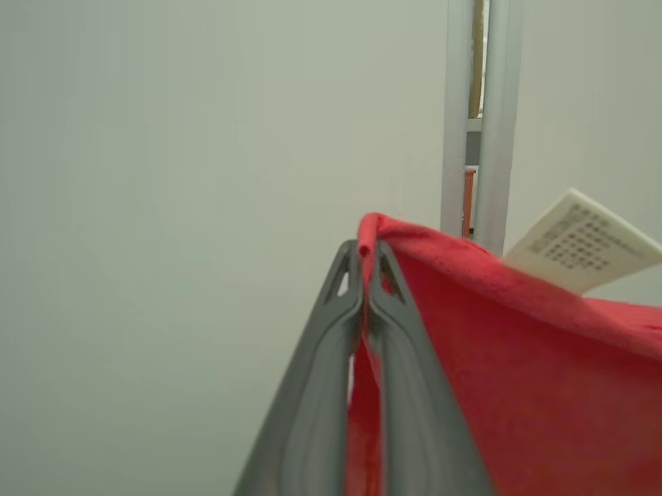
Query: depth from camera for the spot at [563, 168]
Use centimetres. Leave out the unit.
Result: 41.2
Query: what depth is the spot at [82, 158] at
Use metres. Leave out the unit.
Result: 0.430
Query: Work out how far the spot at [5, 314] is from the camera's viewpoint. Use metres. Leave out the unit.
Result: 0.489
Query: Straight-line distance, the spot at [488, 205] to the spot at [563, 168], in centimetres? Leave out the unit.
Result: 10.1
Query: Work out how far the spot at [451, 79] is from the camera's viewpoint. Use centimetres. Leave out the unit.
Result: 40.0
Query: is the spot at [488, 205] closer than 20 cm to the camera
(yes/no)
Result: no
